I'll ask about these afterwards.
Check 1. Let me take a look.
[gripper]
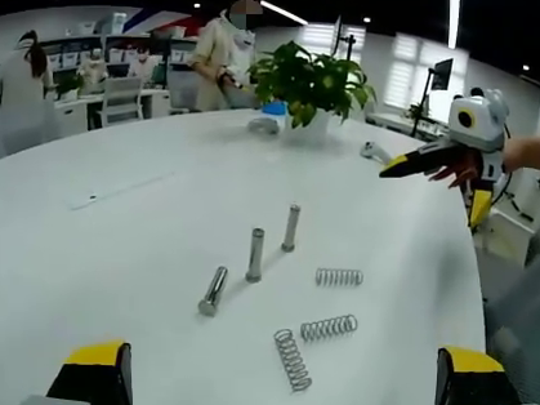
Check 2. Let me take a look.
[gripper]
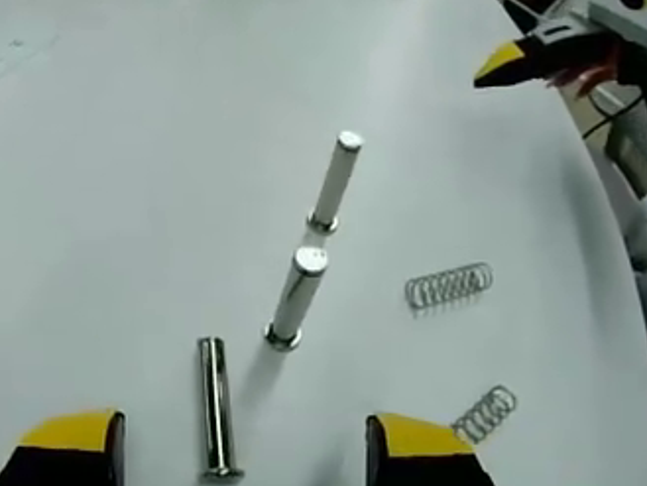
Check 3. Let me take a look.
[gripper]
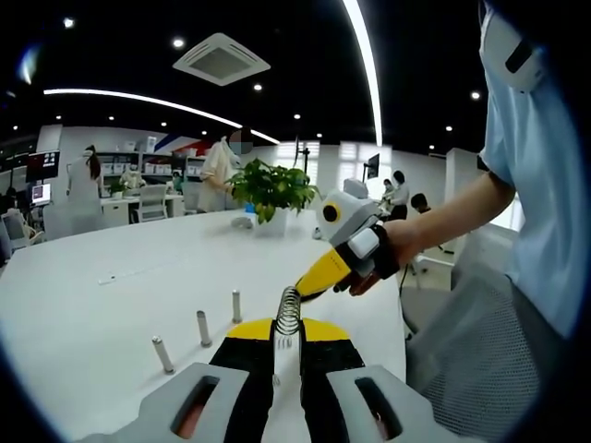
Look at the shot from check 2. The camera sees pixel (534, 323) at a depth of 22 cm.
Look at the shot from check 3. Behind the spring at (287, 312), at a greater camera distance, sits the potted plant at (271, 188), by 65 cm.
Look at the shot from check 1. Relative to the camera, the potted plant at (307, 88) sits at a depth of 74 cm.
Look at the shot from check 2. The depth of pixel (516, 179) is 31 cm.
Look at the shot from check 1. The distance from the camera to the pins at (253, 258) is 26 cm.
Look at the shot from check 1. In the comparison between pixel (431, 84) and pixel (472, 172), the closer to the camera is pixel (472, 172).
